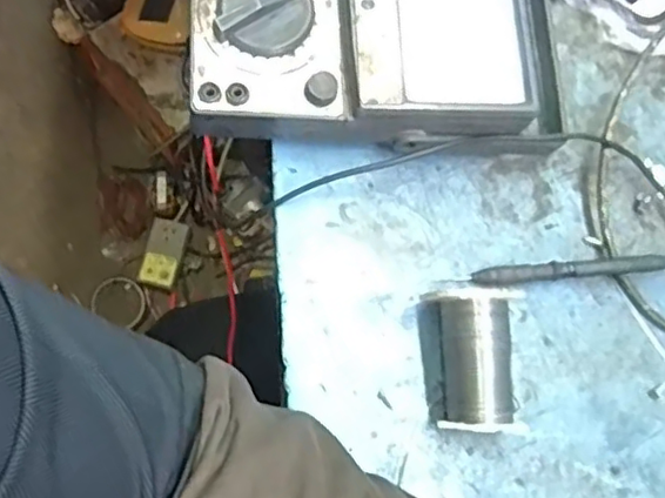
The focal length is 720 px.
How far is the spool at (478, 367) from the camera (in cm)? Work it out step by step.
Edge pixels: (466, 285), (476, 432)
True span ≈ 6.7 cm
Apparent span = sqrt((476 - 466)^2 + (432 - 285)^2) = 147 px
Depth = focal length * true span / apparent span = 720 * 6.7 / 147 = 32.8 cm
